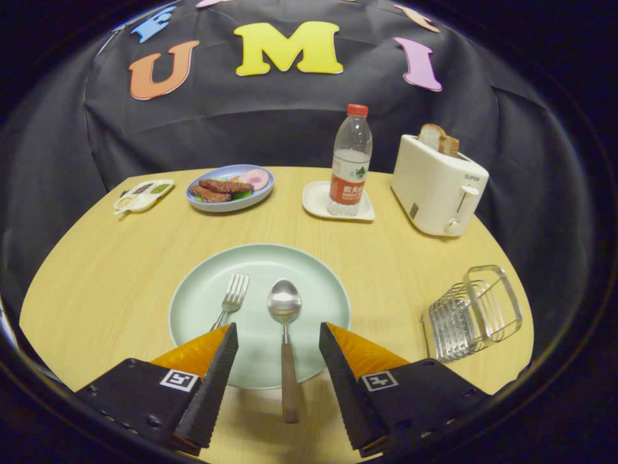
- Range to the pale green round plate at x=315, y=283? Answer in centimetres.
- I'd say 25.3 centimetres.
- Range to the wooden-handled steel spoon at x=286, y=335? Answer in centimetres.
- I'd say 19.5 centimetres.
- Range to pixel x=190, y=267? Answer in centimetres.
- I'd say 26.8 centimetres.
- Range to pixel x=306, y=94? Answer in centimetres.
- I'd say 51.5 centimetres.
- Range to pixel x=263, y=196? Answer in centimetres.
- I'd say 40.4 centimetres.
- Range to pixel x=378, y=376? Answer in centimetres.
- I'd say 6.5 centimetres.
